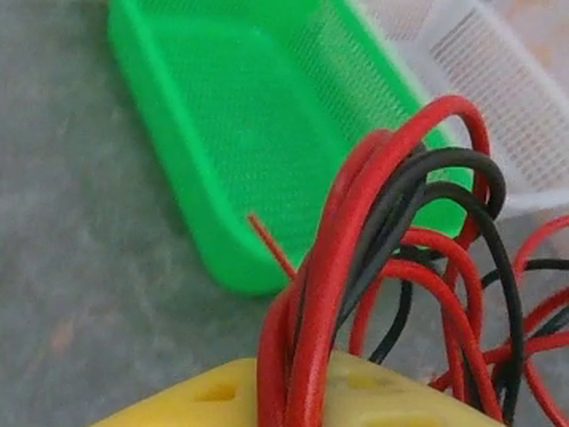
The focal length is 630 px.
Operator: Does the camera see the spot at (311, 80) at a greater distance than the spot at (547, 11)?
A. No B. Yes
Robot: A. No
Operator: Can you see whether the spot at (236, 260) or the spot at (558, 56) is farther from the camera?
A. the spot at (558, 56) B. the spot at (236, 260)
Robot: A. the spot at (558, 56)
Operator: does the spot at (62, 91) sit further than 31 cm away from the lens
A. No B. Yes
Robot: B. Yes
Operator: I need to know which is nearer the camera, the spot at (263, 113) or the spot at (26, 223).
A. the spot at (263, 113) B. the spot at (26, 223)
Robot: B. the spot at (26, 223)
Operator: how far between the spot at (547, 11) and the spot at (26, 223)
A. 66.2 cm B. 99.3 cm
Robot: A. 66.2 cm
